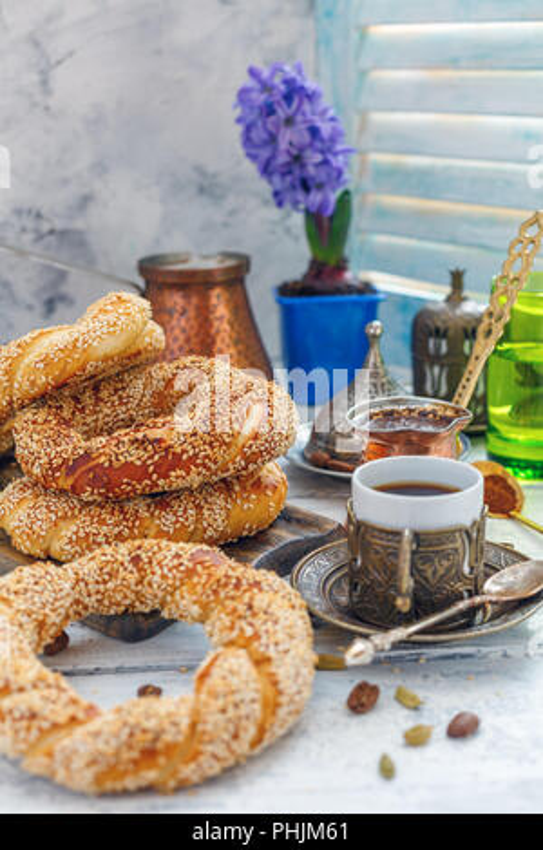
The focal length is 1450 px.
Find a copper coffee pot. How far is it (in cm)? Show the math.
Location: (205, 306)
Edges: (154, 255), (270, 377)
Span in the image = √((270 - 154)² + (377 - 255)²) = 168 px
True span ≈ 10.7 cm
Distance from the camera = focal length · true span / span in the image = 1450 · 10.7 / 168 = 92.4 cm
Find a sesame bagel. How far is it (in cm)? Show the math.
Location: (154, 429)
Edges: (17, 451), (292, 411)
Span in the image = √((292 - 17)² + (451 - 411)²) = 278 px
True span ≈ 13.6 cm
Distance from the camera = focal length · true span / span in the image = 1450 · 13.6 / 278 = 70.9 cm
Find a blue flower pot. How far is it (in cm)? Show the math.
Location: (324, 342)
Edges: (301, 404), (341, 295)
Span in the image = √((341 - 301)² + (404 - 295)²) = 116 px
True span ≈ 7.8 cm
Distance from the camera = focal length · true span / span in the image = 1450 · 7.8 / 116 = 97.5 cm
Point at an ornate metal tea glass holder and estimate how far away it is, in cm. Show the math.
Location: (411, 570)
Edges: (350, 579), (482, 557)
Span in the image = √((482 - 350)² + (579 - 557)²) = 134 px
True span ≈ 5.9 cm
Distance from the camera = focal length · true span / span in the image = 1450 · 5.9 / 134 = 63.8 cm
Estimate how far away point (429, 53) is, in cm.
96.8
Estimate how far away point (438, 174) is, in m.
0.993
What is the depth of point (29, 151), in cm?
94.5
